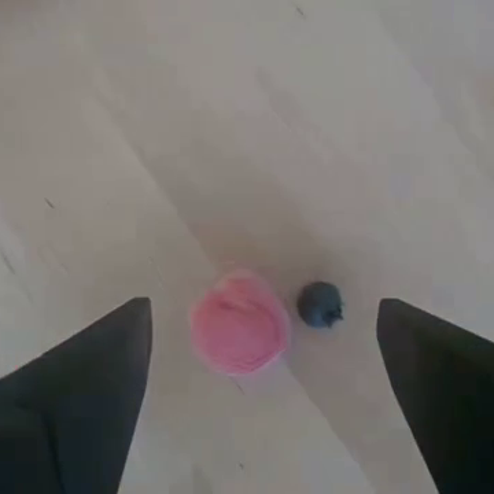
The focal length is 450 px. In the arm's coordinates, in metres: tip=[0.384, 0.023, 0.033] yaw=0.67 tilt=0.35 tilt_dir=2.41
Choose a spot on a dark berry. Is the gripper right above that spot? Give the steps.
Dark berry: at (319, 303)
Where the gripper would land: (273, 310)
Offset right in the picture ~ 0.015 m
Offset up in the picture ~ 0.000 m
Picture right, in the arm's axes = (cos(yaw), sin(yaw)) = (cos(0.67), sin(0.67)) = (0.784, 0.621)
Picture up, in the arm's axes = (-sin(yaw), cos(yaw)) = (-0.621, 0.784)
Move = offset right * picture right + offset up * picture up = 0.015 * (0.784, 0.621) + 0.000 * (-0.621, 0.784) = (0.012, 0.009) m
Goal = tip + move = (0.384, 0.023) + (0.012, 0.009) = (0.396, 0.032) m
Distance to move = sqrt(0.012**2 + 0.009**2) = 0.015 m
Lined up (within 0.02 m)? 0.015 < 0.02, so yes
